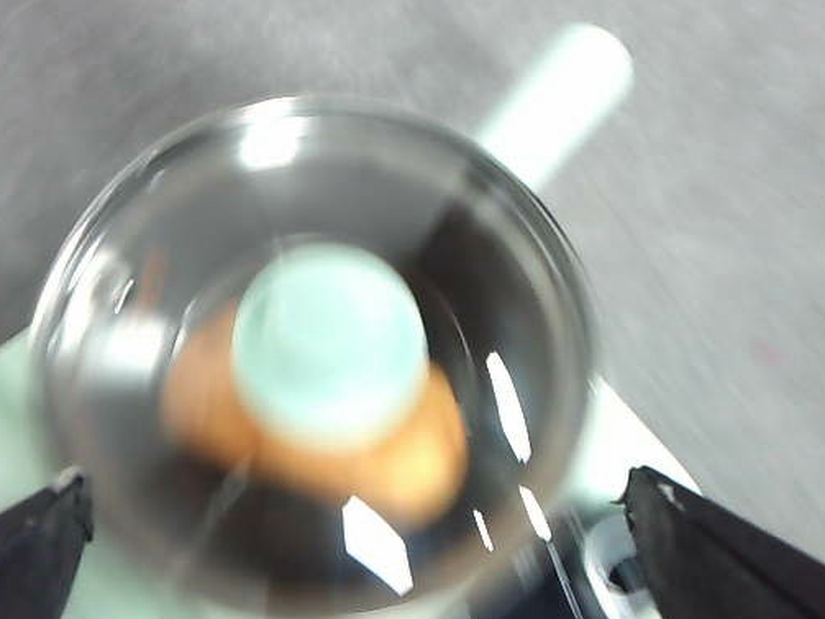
For a two-finger grasp, how wide is the lid near column 312, row 347? 15.1 cm
At what distance from the camera does the lid near column 312, row 347 appear? 16.9 cm
